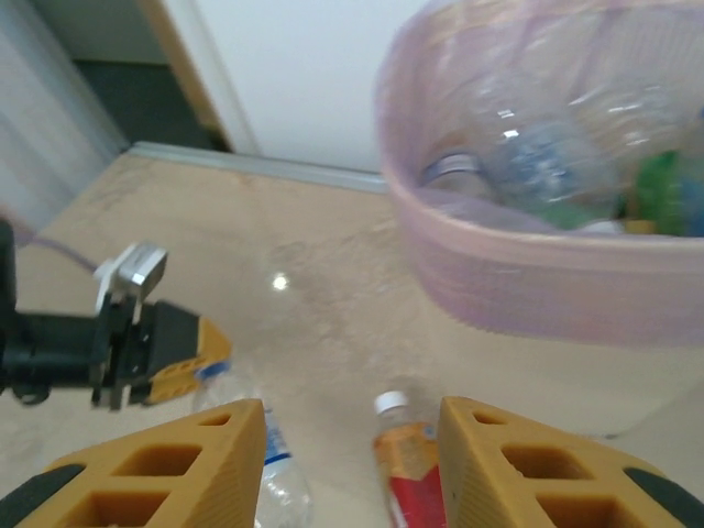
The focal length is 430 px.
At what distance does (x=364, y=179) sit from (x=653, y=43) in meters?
0.41

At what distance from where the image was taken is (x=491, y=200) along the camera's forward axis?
10.94 inches

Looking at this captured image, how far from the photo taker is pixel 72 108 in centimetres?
80.7

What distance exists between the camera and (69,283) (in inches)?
25.82

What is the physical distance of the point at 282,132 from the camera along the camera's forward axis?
78.9cm

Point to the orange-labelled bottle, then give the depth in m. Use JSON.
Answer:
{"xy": [406, 468], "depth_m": 0.355}

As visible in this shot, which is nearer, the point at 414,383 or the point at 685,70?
the point at 685,70

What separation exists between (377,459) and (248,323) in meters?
0.25

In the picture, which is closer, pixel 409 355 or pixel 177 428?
pixel 177 428

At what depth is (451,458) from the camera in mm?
84

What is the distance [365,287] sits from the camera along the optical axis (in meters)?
0.55

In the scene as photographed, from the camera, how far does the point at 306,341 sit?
0.52 metres

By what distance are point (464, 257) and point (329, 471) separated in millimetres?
305

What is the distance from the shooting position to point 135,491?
0.194 feet

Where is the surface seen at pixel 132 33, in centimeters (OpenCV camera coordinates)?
(-143.3, -150.5, 283.6)

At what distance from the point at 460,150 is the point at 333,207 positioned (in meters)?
0.34

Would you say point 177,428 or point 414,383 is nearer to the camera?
point 177,428

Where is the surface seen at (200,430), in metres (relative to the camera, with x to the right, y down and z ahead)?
(-0.026, 0.030, 0.075)
